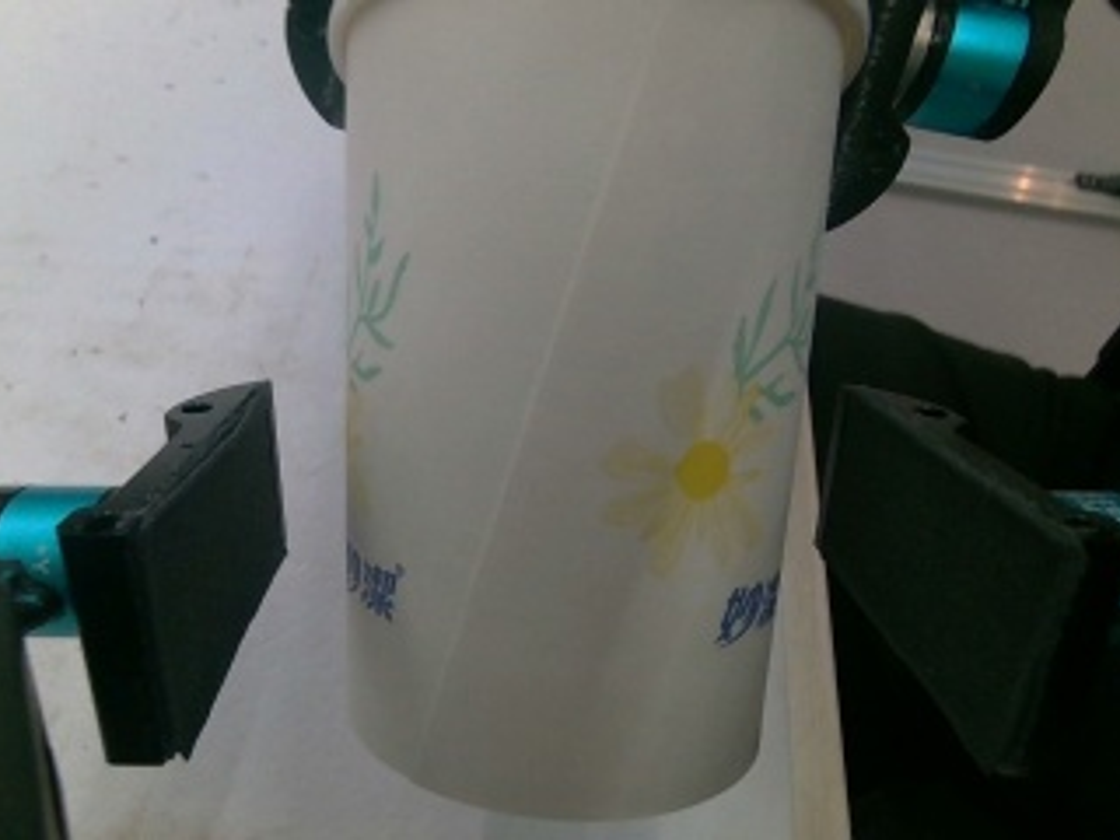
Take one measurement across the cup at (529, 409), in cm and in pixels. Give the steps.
Actual span ≈ 5.4 cm
Endpoints: (348, 409), (803, 409)
Span in pixels = 803 - 348 = 455 px
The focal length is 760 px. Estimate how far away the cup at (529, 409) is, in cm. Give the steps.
Distance from the camera = focal length * actual span / span in pixels = 760 * 5.4 / 455 = 9.0 cm
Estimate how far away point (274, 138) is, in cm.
27.8
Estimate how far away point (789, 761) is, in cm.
17.0
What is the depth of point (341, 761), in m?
0.17
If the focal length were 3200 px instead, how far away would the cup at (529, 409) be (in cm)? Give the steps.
Distance from the camera = focal length * actual span / span in pixels = 3200 * 5.4 / 455 = 38.0 cm
